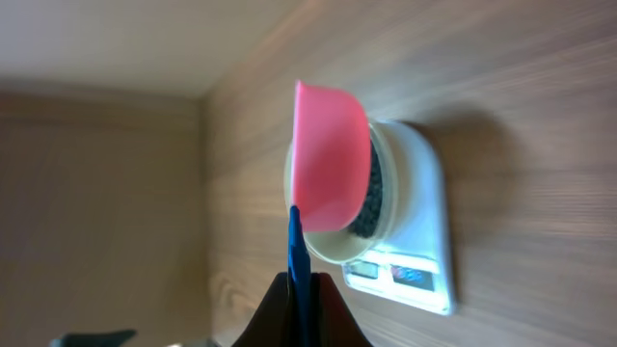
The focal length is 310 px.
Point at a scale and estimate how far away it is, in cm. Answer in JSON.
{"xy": [401, 271], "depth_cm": 36.4}
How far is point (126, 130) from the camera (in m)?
0.92
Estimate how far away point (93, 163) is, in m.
0.87
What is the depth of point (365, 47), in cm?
43.0
